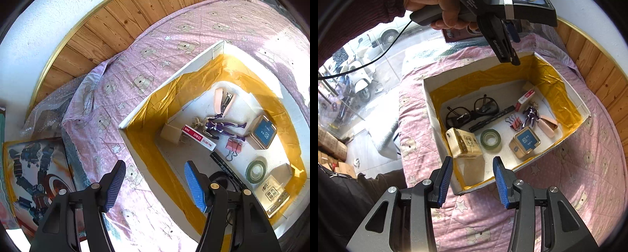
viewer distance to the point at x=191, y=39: 27.7 cm
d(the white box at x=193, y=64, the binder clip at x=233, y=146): 16.5 cm
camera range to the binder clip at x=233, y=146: 19.3 cm
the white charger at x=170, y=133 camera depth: 24.2 cm
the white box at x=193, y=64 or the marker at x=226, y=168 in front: the white box
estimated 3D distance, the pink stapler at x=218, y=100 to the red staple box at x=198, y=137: 8.9 cm
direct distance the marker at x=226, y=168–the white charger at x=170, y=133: 13.5 cm
